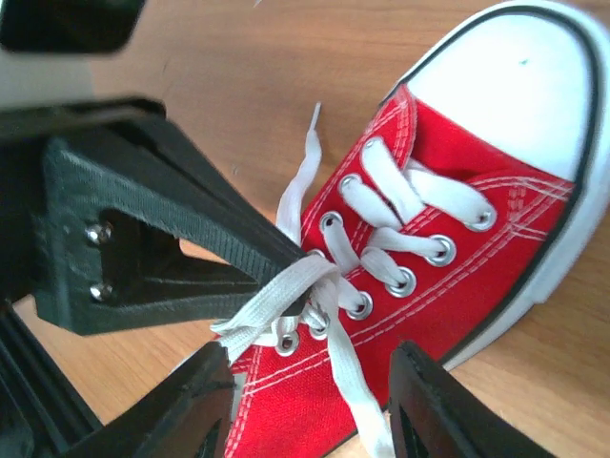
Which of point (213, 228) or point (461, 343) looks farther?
point (461, 343)

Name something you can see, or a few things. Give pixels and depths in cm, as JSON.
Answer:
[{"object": "eyelets", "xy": [401, 282], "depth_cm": 12.1}]

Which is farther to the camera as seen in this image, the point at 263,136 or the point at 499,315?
the point at 263,136

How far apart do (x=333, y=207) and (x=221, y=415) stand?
0.081 m

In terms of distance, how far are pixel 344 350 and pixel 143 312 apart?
6.5 cm

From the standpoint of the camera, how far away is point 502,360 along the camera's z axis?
0.143 meters

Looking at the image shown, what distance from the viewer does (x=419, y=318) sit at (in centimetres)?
11.9

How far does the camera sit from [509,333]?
5.66 inches

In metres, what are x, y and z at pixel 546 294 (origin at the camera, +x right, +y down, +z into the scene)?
(0.081, 0.022, 0.124)

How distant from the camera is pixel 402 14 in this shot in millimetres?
191

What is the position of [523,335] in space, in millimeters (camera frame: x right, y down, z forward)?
(83, 41, 141)

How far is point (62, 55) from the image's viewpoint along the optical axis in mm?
103

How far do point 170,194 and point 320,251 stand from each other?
6.1 cm

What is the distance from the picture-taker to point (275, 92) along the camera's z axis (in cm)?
23.0

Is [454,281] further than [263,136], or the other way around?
[263,136]

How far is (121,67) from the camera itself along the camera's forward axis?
338 mm

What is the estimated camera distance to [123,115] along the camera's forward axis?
123mm

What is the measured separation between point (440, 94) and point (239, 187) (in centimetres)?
13.9
